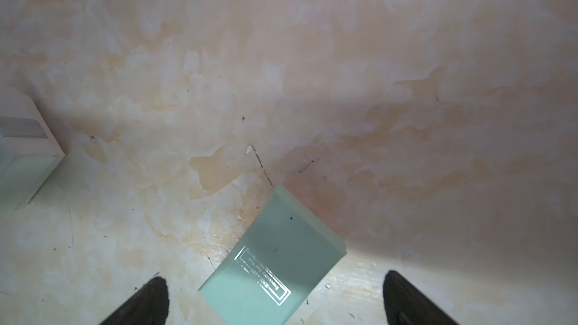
Q: lateral offset of the small box near <289, 249> from the end effector's fingertips. -> 0.2 in to the right to line up with the small box near <289, 249>.
How far must I push the gripper forward so the fingertips line up with the small box near <289, 249>? -> 1.1 in from the fingertips.
